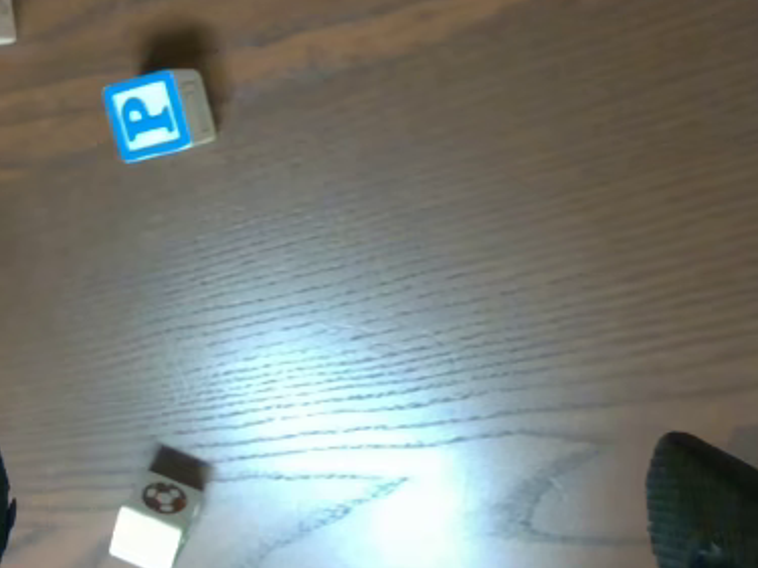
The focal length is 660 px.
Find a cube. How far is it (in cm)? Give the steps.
Location: (158, 108)
Edge pixels: (113, 127), (206, 100)
Apparent size = √((206 − 113)² + (127 − 100)²) = 97 px
Actual size ≈ 3.8 cm
Depth = focal length × actual size ÷ apparent size = 660 × 3.8 ÷ 97 = 25.9 cm
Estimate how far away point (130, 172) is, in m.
0.288
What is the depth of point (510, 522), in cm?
29.8
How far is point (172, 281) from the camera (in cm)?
29.8
